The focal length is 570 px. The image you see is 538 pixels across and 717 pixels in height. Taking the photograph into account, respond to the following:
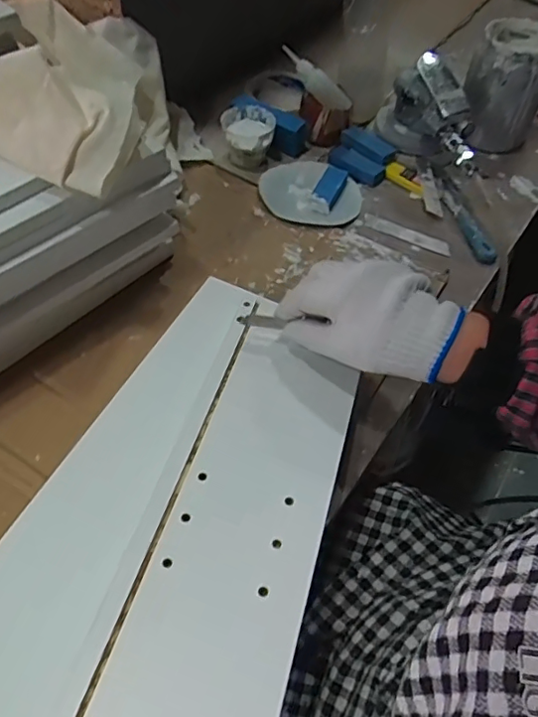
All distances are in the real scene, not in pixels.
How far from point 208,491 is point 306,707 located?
210 mm

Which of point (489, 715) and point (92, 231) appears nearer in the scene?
point (489, 715)

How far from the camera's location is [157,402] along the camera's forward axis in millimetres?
469

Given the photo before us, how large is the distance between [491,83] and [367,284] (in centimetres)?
43.0

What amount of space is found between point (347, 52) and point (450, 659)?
2.303ft

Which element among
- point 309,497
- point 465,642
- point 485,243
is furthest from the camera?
point 485,243

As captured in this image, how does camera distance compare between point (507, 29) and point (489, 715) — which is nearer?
point (489, 715)

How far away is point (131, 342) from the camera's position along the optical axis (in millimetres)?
529

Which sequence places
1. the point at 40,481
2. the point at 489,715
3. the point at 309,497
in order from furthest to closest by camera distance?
the point at 40,481 > the point at 309,497 > the point at 489,715

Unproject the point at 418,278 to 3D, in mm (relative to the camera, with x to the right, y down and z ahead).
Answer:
(111, -59, 418)

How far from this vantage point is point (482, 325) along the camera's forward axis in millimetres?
399

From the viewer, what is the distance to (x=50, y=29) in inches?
25.17

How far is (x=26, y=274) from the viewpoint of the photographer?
0.472 meters

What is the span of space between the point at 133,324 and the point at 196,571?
0.843 ft

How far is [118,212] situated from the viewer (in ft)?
1.536

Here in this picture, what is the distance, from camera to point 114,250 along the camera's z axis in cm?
50.5

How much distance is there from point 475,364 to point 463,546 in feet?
0.515

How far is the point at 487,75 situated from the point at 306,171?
242mm

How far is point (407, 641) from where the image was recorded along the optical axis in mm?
384

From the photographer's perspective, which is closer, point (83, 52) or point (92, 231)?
point (92, 231)

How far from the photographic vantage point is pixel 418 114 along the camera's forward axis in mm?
669

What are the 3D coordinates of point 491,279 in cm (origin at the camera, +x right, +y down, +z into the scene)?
(23.9, -8.4, 59.9)

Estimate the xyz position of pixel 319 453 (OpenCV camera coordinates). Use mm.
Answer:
(38, 71, 422)
